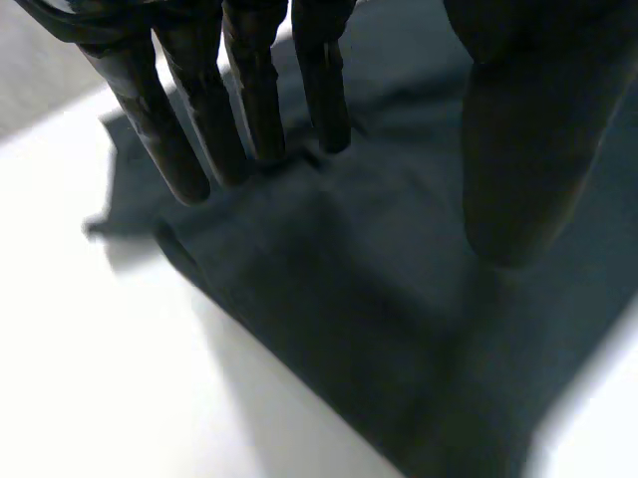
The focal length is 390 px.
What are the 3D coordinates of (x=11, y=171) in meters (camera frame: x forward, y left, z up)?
(0.546, 0.434, 0.099)

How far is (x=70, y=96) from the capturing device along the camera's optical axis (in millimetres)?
646

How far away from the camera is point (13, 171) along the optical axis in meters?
0.54

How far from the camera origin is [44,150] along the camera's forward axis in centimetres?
56.6

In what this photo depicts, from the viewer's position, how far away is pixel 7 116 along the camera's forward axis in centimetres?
61.4

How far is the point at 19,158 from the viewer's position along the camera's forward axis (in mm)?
566

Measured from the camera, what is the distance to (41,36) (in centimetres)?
59.2

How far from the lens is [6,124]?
2.027 feet

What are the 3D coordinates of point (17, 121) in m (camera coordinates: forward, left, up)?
(0.624, 0.486, 0.194)

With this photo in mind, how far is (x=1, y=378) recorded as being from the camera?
34.6cm

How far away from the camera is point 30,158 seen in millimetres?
560

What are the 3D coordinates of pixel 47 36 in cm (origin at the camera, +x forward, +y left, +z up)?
(59.6, 41.8, 31.7)
